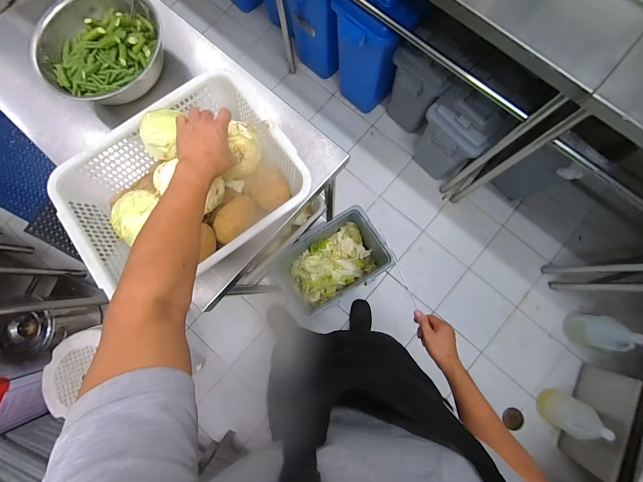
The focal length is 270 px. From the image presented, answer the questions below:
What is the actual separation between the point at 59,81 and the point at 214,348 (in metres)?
1.291

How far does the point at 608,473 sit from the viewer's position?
1.074 metres

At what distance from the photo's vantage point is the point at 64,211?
528 millimetres

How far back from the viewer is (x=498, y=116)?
3.609 feet

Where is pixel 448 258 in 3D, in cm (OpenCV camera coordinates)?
(74.0, 10.2, 157.7)

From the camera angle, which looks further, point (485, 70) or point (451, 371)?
point (485, 70)

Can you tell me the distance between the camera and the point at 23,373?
1087mm

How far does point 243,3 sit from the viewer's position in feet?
5.768

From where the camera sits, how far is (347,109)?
168.3cm

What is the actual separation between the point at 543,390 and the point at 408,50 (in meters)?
1.710

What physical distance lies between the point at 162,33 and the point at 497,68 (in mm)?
1212

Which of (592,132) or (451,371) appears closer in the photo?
(451,371)

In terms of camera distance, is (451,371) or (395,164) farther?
(395,164)

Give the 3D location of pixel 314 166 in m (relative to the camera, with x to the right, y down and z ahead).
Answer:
(-0.017, -0.179, 0.649)

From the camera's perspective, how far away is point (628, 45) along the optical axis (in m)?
0.686

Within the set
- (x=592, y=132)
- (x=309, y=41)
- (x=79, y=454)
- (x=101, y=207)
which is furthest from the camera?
(x=309, y=41)

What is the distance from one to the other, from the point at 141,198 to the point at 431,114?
115.2 cm

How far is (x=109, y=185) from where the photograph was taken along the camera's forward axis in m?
0.619

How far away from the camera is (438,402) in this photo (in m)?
1.046

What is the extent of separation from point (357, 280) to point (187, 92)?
33.79 inches

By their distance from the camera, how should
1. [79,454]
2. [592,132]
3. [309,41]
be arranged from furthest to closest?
[309,41]
[592,132]
[79,454]

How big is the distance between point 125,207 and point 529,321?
1867mm

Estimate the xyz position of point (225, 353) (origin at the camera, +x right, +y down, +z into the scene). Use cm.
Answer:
(-53.3, 62.6, 150.4)
